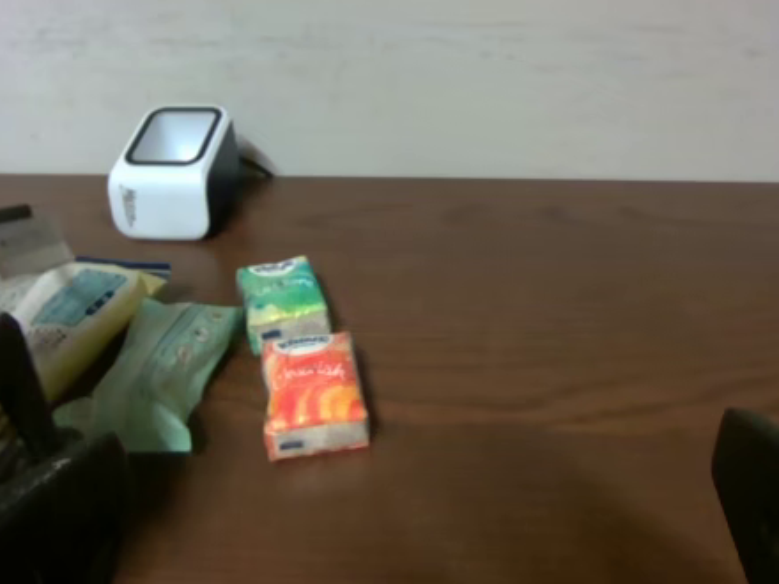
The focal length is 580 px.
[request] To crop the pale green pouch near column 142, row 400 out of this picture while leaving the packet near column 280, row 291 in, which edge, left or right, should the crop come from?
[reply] left
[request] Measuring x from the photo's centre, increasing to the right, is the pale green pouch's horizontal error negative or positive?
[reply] negative
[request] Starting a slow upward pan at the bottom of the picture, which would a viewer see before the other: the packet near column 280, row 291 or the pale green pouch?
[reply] the pale green pouch
